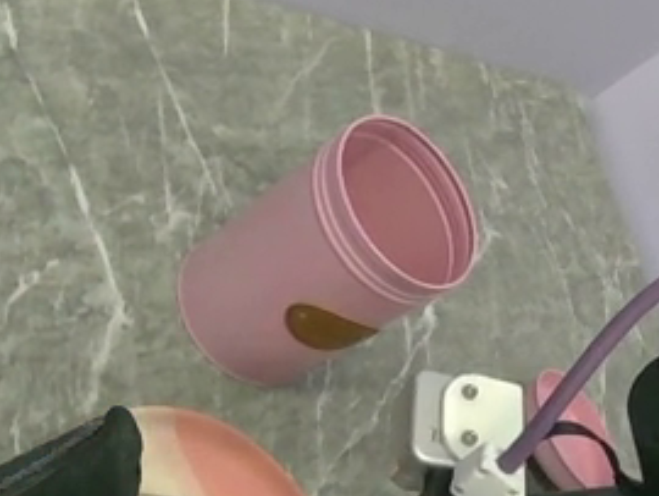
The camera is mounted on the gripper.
The small pink lid and the pink container: which of them is farther from the lens?
The small pink lid is farther.
Is the pink container's width under 200 millimetres? (yes/no)
yes
Tell me how long the pink container is, end to end.
I'd say 183 millimetres.
